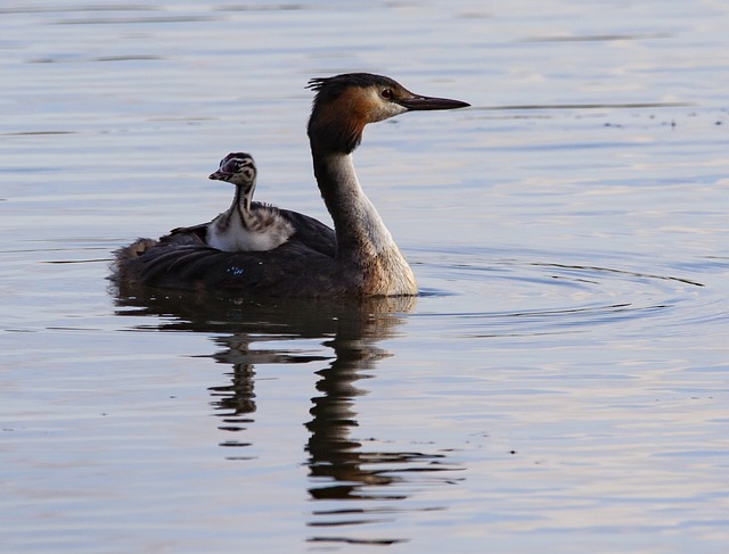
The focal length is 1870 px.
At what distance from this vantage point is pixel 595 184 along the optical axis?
15.1 meters

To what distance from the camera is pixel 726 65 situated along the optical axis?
21859mm

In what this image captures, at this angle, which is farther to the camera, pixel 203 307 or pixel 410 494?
pixel 203 307

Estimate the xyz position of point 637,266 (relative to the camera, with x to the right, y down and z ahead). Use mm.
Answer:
(1791, -67, 12258)

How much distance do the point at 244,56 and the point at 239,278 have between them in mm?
12007

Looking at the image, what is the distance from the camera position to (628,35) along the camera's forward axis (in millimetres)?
24297

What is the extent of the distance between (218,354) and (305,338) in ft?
2.17

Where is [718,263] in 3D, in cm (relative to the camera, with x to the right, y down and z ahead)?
(231, -9, 1221)

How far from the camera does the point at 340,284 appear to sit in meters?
11.5

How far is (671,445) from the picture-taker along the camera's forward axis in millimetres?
7770

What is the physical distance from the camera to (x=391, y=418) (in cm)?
825

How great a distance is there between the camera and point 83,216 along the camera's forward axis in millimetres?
14234

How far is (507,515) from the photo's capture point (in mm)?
6887

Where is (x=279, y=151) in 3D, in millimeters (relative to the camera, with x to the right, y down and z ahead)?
(-766, -1131, 16844)

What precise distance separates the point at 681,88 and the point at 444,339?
10.8 meters

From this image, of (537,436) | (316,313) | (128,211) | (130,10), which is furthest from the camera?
(130,10)

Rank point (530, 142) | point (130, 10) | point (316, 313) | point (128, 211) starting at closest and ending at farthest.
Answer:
point (316, 313) → point (128, 211) → point (530, 142) → point (130, 10)

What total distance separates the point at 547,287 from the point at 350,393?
10.5ft

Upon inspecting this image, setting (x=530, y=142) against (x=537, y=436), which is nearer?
(x=537, y=436)

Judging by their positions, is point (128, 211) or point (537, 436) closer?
point (537, 436)

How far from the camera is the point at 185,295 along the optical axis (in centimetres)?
1168

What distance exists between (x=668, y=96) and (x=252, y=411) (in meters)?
12.1

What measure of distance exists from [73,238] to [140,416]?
540 cm
